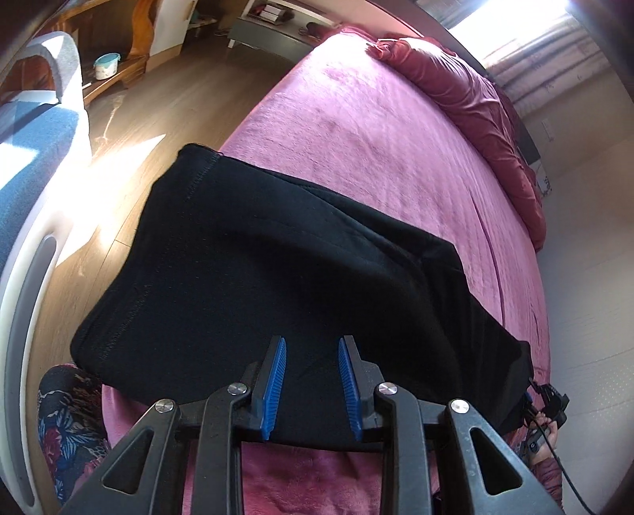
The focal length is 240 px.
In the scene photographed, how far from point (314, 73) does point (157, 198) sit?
0.410m

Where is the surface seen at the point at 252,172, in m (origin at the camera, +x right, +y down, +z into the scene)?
(-0.047, -0.082, 0.176)

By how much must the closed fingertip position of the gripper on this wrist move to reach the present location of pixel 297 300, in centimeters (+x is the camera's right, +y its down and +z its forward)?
(-1.0, -1.8, 4.0)

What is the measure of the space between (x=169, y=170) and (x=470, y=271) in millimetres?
433

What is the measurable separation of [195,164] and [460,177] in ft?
1.924

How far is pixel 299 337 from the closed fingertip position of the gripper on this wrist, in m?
0.036

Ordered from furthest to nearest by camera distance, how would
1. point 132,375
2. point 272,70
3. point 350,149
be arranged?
point 272,70 → point 350,149 → point 132,375

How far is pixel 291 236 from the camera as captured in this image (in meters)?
0.171

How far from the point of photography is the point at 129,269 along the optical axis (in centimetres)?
12.6

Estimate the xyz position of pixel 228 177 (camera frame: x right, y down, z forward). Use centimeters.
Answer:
(-6.2, -7.5, 16.5)

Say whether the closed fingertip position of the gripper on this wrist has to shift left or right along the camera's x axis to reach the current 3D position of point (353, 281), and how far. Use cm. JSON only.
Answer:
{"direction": "right", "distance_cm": 3.2}

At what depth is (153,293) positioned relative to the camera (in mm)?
128

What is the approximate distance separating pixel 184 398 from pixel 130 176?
0.749 meters

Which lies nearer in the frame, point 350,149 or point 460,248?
point 350,149

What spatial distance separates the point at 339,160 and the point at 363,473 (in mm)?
349

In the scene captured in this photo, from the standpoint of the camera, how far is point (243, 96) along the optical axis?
0.864 metres

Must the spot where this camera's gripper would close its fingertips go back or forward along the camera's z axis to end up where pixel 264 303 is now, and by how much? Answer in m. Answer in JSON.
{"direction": "forward", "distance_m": 0.030}

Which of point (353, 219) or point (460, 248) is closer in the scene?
point (353, 219)

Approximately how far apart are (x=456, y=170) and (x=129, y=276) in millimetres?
655

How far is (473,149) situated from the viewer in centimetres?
77.2

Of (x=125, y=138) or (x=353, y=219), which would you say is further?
(x=125, y=138)

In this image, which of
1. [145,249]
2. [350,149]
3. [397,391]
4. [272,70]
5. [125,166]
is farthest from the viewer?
[272,70]

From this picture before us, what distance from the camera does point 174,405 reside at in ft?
0.212

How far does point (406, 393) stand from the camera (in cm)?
7.3

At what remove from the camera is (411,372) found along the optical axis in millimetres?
189

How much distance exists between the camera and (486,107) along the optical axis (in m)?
0.700

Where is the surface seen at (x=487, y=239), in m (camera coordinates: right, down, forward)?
(0.406, -0.085, 0.449)
